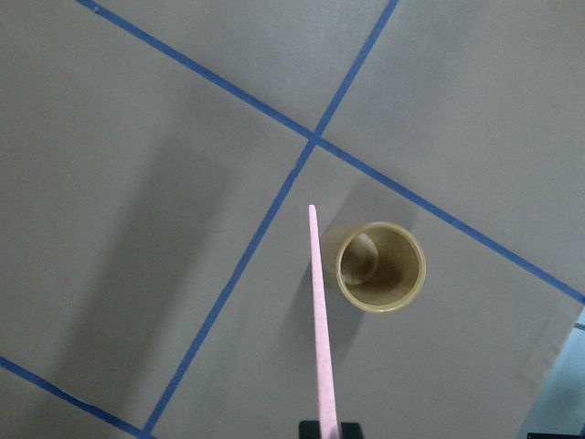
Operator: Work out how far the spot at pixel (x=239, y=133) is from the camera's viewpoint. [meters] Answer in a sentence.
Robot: From where the picture was taken, the spot at pixel (x=239, y=133) is about 0.464 m away.
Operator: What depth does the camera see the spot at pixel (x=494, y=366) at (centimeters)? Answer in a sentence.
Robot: The z-distance from the camera to the spot at pixel (x=494, y=366) is 49.2 cm.
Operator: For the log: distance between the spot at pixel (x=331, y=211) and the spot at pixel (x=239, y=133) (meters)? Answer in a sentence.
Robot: The straight-line distance between the spot at pixel (x=331, y=211) and the spot at pixel (x=239, y=133) is 0.134 m.
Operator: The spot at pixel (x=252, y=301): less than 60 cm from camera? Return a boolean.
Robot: true
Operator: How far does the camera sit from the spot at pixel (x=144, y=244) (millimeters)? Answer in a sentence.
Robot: The spot at pixel (x=144, y=244) lies at roughly 458 mm from the camera.
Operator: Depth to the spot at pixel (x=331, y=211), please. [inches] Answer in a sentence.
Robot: The estimated depth of the spot at pixel (x=331, y=211) from the camera is 18.6 in.
